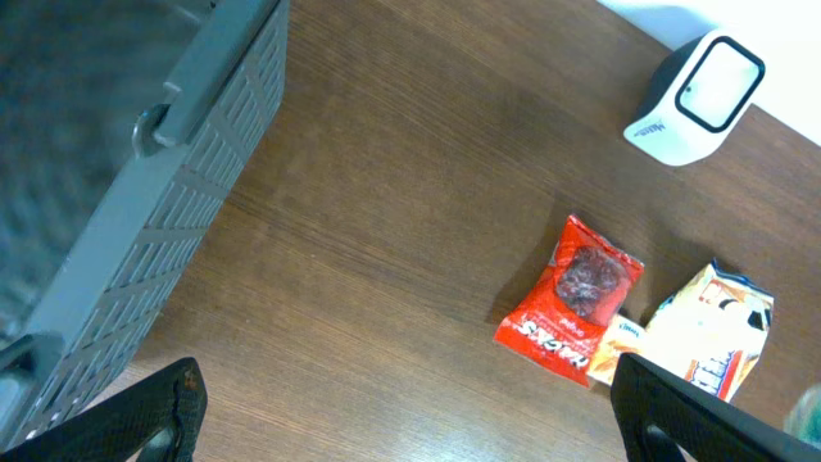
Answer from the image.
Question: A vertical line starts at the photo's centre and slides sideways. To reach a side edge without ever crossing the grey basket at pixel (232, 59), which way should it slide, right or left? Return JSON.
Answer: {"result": "right"}

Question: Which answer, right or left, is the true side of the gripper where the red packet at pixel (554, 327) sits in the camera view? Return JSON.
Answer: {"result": "right"}

